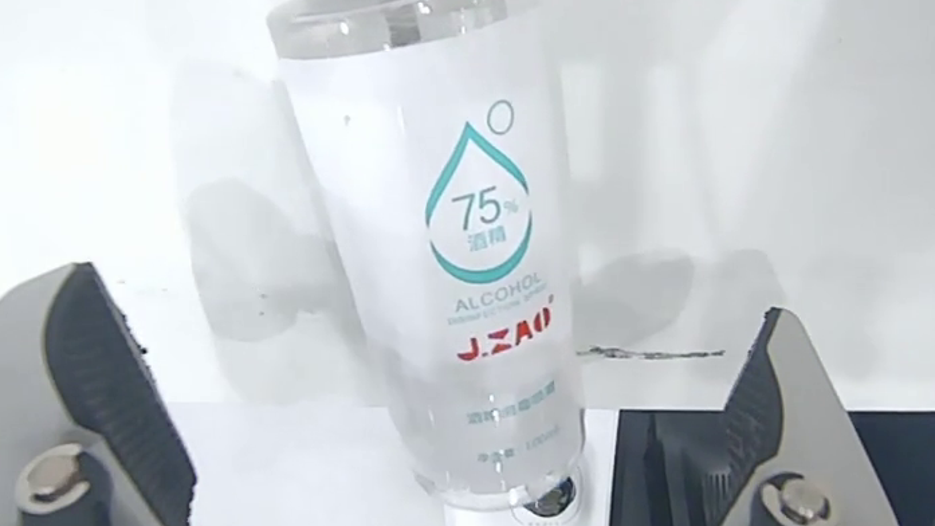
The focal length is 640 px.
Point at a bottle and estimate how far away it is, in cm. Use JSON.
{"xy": [411, 48], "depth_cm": 7.7}
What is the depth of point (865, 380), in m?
0.153
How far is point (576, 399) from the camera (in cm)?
11.9
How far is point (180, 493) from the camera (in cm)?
10.2
